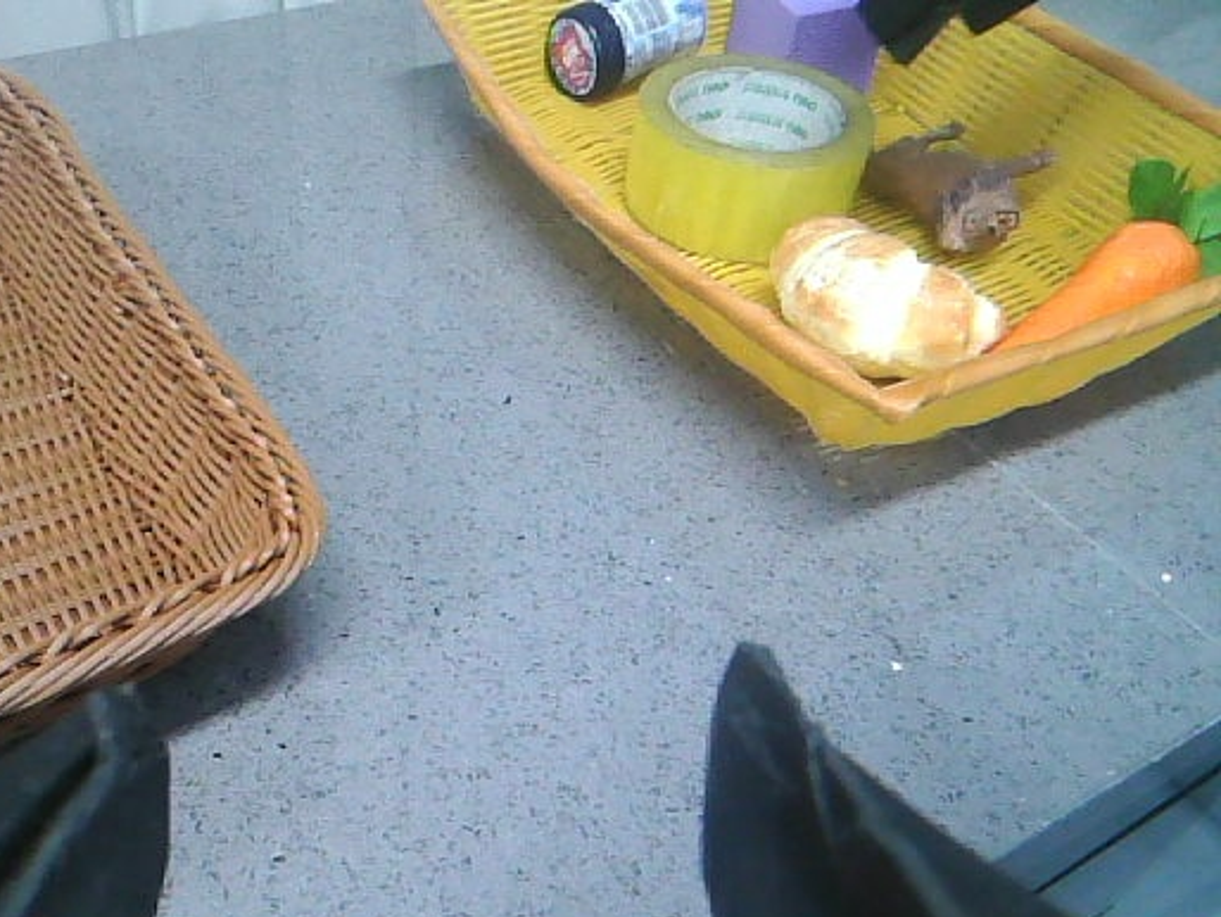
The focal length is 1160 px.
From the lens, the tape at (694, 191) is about 52.9cm away.
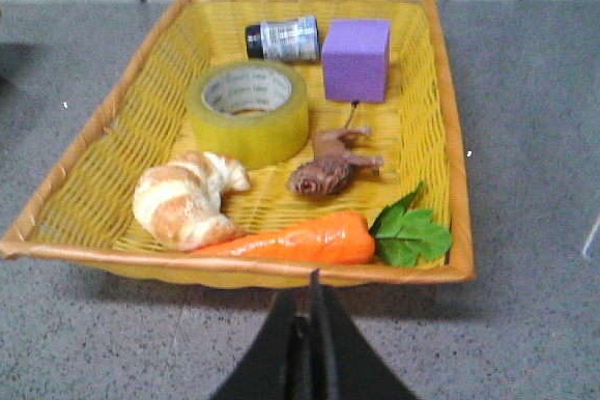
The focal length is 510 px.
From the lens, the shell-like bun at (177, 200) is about 36.1cm away.
